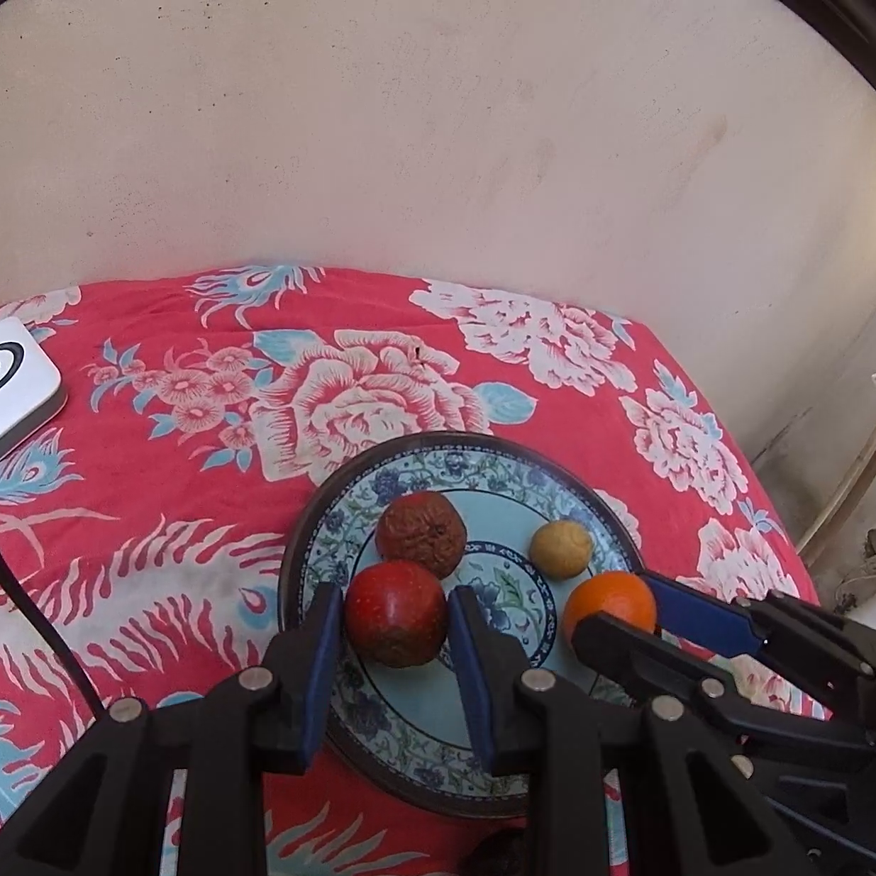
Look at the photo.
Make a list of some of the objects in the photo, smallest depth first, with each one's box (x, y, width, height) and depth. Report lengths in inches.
blue floral plate: [279, 432, 362, 386]; 4.7 in
brown wrinkled fruit: [375, 492, 92, 87]; 5.3 in
small yellow fruit: [528, 520, 66, 60]; 6.0 in

